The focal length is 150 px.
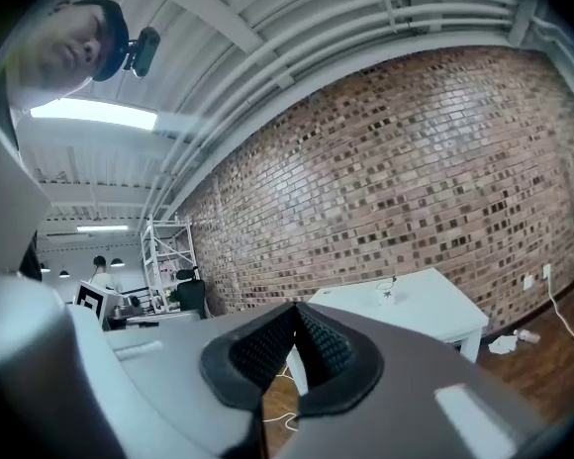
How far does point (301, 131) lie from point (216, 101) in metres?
1.080

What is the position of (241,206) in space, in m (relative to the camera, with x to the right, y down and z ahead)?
(-0.467, -0.241, 1.517)

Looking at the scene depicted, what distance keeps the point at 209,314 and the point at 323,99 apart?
302.9 centimetres

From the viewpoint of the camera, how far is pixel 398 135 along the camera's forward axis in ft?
2.434

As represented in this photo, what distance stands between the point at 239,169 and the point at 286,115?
2.386ft

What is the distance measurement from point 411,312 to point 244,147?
6.133 ft

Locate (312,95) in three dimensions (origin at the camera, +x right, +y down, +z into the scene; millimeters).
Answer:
(205, -1191, 1055)

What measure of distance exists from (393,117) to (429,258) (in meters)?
0.971

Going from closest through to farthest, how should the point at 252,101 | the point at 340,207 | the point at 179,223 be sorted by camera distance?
the point at 340,207 < the point at 252,101 < the point at 179,223

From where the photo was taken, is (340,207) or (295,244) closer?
(340,207)

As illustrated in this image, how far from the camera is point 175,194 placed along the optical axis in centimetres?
264.5

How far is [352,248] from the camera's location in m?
0.951

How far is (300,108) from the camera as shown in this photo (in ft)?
3.687

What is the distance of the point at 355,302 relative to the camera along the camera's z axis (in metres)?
0.704

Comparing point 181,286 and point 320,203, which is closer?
point 320,203

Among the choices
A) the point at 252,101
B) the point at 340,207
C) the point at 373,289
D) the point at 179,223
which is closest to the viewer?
the point at 373,289

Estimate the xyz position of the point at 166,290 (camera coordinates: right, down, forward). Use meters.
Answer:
(-2.003, 0.993, 2.027)

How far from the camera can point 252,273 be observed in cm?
146.7

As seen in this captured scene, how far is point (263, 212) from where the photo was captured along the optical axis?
136.2 centimetres

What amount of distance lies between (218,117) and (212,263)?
1.724 meters

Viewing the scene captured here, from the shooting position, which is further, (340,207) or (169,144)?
(169,144)

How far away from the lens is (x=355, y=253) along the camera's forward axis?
0.941 metres

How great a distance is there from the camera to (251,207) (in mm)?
1439
